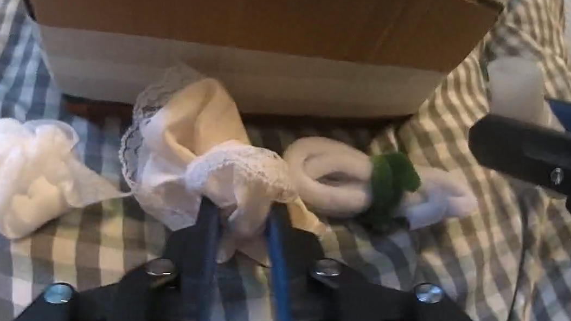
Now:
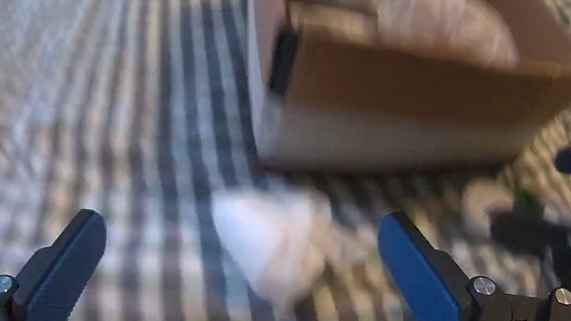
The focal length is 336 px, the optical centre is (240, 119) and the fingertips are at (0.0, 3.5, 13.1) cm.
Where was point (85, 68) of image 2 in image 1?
out of view
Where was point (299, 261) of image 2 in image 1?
[11, 184]
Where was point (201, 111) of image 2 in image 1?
[34, 52]
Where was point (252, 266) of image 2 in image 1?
out of view
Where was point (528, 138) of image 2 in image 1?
[424, 95]
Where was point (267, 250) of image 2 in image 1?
out of view
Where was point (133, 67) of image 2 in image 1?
out of view
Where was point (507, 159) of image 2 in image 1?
[393, 118]
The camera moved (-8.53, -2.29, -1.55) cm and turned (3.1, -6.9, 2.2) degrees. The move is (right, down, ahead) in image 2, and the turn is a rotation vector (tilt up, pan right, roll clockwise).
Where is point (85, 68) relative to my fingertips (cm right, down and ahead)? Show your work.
In image 1: out of view, so can't triangulate
Depth by eye ~ 23.0 cm
Right of the camera ~ -11.5 cm
Down from the camera ~ -3.9 cm
From the fingertips = (right, down, depth) - fingertips = (-11.5, -3.9, 23.0) - (0.0, 3.5, 13.1) = (-11.5, -7.4, 9.9) cm
Between the fingers? no
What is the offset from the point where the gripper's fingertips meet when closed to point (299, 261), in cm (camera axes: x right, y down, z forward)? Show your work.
In image 1: (11, 184)
Lens distortion: too large to triangulate
Depth by eye ~ 11.8 cm
Right of the camera ~ 2.3 cm
Down from the camera ~ 5.4 cm
From the fingertips = (right, down, depth) - fingertips = (2.3, 5.4, 11.8) - (0.0, 3.5, 13.1) = (2.3, 1.9, -1.3) cm
Between the fingers? maybe
